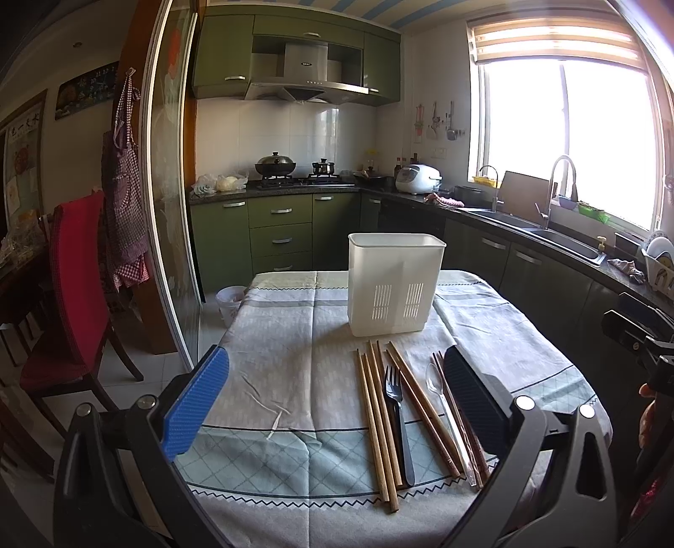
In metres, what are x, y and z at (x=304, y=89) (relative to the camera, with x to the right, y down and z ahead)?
(-0.236, -1.448, 1.622)

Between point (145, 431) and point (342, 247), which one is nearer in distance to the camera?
point (145, 431)

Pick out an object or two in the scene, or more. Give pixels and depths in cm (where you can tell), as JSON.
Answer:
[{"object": "trash bin", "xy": [230, 302], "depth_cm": 160.4}, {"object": "clear plastic spoon", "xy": [442, 405]}, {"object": "patterned cloth", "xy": [287, 380], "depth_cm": 32.7}, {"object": "white plastic utensil holder", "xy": [394, 285], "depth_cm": 37.9}, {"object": "glass sliding door", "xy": [173, 211]}, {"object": "black plastic fork", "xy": [398, 417], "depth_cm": 26.9}]

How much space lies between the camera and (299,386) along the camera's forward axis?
1.038 feet

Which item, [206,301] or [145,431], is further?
[206,301]

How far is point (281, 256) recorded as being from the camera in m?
1.91

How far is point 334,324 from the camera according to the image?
448 mm

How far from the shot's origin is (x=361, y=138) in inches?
91.24

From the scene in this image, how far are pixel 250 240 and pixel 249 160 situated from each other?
0.78 meters

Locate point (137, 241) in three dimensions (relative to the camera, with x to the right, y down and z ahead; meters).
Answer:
(-0.869, -0.152, 0.891)

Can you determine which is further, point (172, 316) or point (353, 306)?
point (172, 316)

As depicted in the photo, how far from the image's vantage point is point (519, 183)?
1214 millimetres

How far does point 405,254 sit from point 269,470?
321 mm

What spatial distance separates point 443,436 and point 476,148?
1.94m

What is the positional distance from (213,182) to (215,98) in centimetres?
81.6

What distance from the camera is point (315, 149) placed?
218.1cm

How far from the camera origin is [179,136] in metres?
1.18

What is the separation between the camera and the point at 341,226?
2.01 metres
